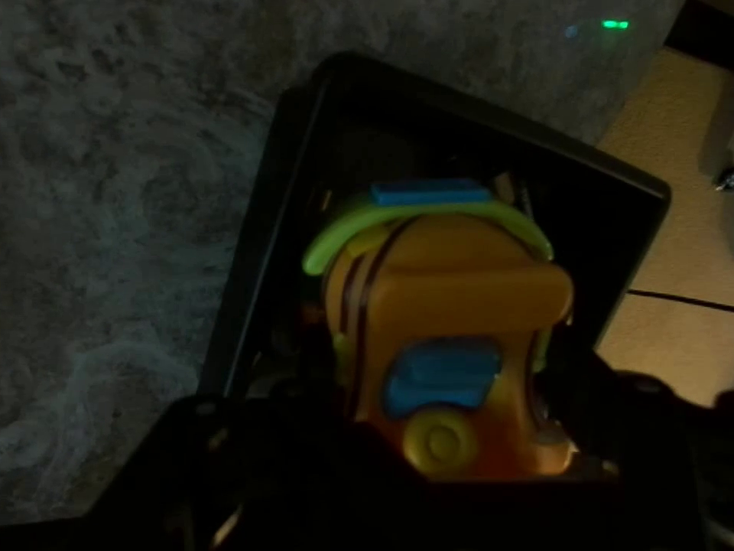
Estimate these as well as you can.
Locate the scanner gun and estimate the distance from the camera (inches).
I don't see any scanner gun in this image.

